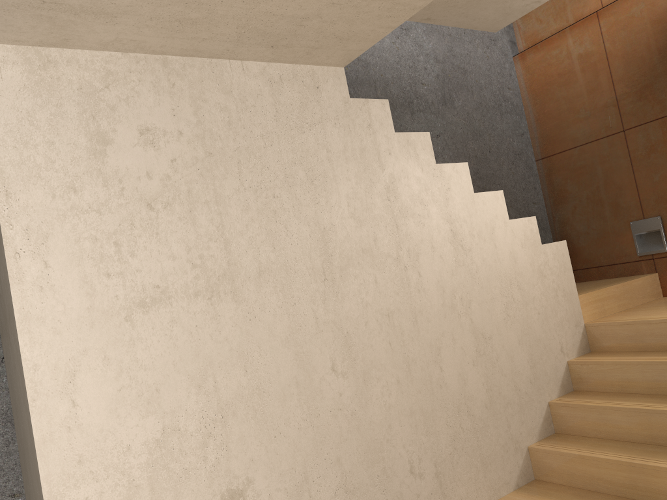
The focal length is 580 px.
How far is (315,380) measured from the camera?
253cm

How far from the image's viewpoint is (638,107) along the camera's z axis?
4.18 m

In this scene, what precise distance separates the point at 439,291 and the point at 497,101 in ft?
7.99

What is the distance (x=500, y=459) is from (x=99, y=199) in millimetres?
2368

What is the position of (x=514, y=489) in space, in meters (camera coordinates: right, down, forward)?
(0.97, 1.28, 3.08)

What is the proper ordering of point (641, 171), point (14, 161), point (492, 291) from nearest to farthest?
point (14, 161) → point (492, 291) → point (641, 171)

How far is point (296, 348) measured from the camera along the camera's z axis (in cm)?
251

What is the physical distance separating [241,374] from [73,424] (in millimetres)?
645

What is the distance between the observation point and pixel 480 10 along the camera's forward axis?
3.25 metres

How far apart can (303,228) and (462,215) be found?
1.03m

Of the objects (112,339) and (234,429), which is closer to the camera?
(112,339)

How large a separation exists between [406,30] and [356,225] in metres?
2.22

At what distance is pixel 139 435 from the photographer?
82.7 inches

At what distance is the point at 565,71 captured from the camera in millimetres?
4617

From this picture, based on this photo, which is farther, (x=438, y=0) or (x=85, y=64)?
(x=438, y=0)

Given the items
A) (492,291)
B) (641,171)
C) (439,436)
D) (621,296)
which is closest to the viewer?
(439,436)

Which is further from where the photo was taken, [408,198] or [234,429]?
[408,198]

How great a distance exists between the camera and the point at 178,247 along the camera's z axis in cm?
229

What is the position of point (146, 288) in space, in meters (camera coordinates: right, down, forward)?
(-0.71, 0.15, 2.20)

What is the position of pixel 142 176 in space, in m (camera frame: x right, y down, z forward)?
(-0.75, -0.29, 2.26)

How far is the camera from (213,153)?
244cm

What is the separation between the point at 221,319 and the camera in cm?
234

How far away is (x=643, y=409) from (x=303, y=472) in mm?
1739
